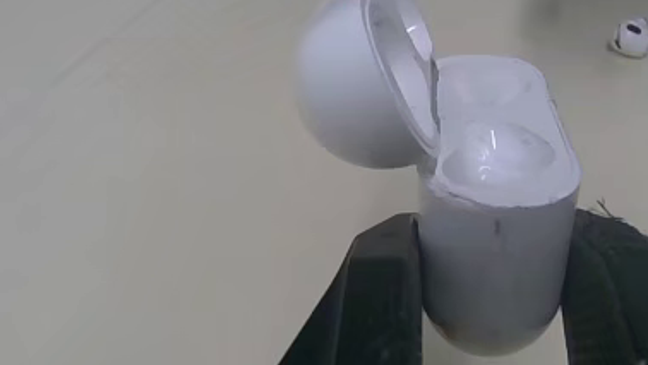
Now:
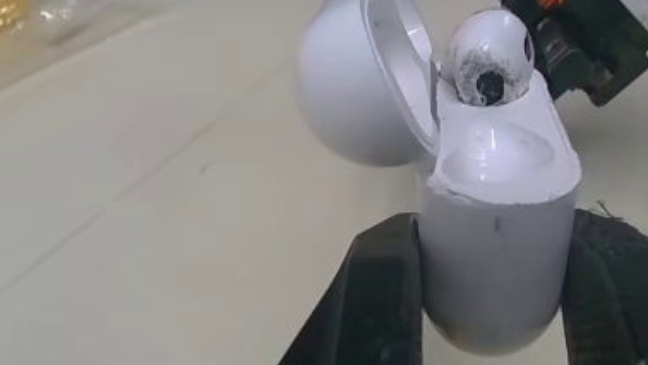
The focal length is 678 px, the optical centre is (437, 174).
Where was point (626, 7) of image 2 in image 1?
moved
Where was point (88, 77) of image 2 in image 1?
out of view
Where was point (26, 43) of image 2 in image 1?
out of view
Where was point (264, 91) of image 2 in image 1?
[170, 9]
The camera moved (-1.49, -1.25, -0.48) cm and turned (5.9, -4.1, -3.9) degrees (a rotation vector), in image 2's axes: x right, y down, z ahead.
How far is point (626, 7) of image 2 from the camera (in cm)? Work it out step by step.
In image 1: it moved, so can't triangulate
Estimated depth ≈ 22.5 cm
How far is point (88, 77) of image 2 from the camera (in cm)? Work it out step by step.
In image 1: out of view, so can't triangulate
Estimated depth ≈ 41.2 cm
